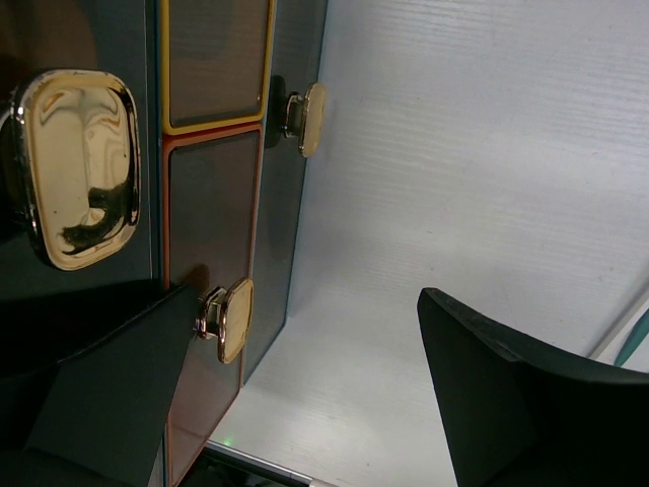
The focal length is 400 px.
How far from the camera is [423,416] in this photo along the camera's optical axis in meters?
0.32

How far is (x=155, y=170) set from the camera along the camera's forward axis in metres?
0.12

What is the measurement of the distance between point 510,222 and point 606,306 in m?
0.08

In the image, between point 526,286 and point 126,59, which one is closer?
point 126,59

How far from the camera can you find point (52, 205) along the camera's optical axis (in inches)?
2.96

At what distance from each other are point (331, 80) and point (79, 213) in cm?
19.8

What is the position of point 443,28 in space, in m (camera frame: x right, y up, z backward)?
(0.068, 0.122, -0.217)

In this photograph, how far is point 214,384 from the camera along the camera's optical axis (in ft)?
0.66

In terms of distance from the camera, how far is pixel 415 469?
0.34 m

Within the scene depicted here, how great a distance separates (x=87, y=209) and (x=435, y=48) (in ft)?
0.68

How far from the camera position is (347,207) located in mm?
271

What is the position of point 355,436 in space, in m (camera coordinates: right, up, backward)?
(0.030, -0.163, -0.344)

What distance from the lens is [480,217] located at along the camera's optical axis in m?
0.25

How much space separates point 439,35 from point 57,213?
216 millimetres

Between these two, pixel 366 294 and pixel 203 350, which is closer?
pixel 203 350

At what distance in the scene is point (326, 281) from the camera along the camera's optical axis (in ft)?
0.97

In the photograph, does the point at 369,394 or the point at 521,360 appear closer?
the point at 521,360
